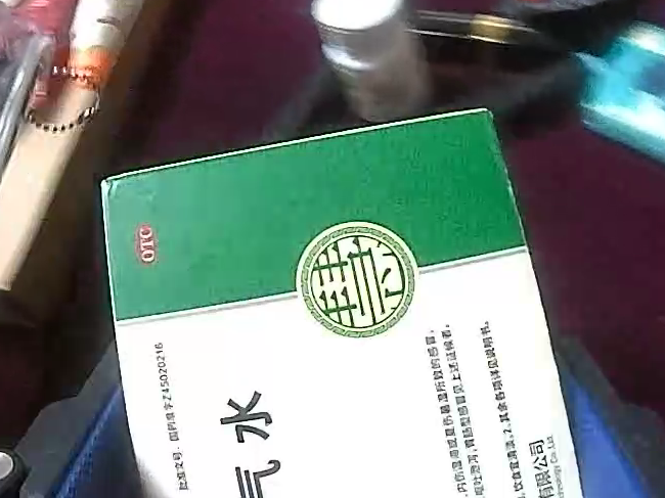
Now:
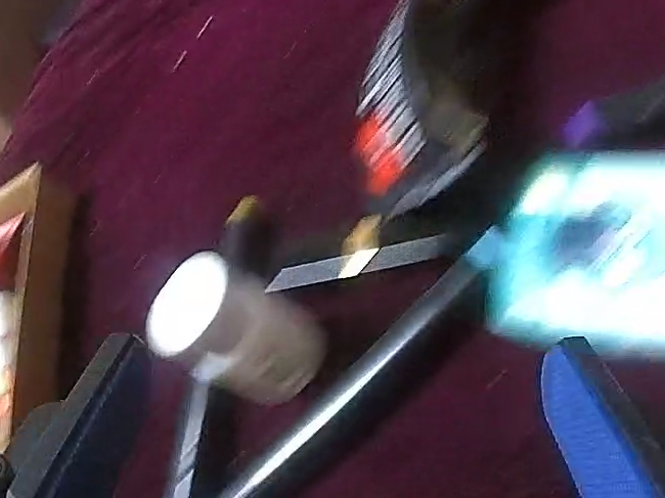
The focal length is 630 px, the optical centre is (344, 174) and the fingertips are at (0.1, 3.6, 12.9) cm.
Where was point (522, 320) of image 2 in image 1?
[605, 112]
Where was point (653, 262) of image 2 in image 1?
out of view
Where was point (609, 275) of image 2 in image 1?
out of view
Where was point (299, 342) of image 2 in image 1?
[414, 77]
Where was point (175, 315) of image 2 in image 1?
[344, 7]
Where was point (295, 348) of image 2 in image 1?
[410, 80]
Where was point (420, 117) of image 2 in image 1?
out of view
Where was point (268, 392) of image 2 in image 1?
[368, 108]
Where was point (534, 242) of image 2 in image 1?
[627, 70]
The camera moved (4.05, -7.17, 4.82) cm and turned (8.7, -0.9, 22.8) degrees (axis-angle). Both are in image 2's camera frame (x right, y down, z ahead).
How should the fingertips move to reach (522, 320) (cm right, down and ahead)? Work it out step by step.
In image 1: (605, 112)
Lens distortion: too large to triangulate
Depth by eye ≈ 18.0 cm
Right of the camera ≈ 5.3 cm
Down from the camera ≈ 4.4 cm
From the fingertips = (right, down, depth) - fingertips = (5.3, 4.4, 18.0) - (0.1, 3.6, 12.9) = (5.2, 0.8, 5.1) cm
Between the fingers? no
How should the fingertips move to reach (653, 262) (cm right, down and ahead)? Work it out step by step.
In image 1: out of view, so can't triangulate
Depth by eye ≈ 16.2 cm
Right of the camera ≈ 8.7 cm
Down from the camera ≈ 2.5 cm
From the fingertips = (right, down, depth) - fingertips = (8.7, 2.5, 16.2) - (0.1, 3.6, 12.9) = (8.6, -1.1, 3.3) cm
Between the fingers? no
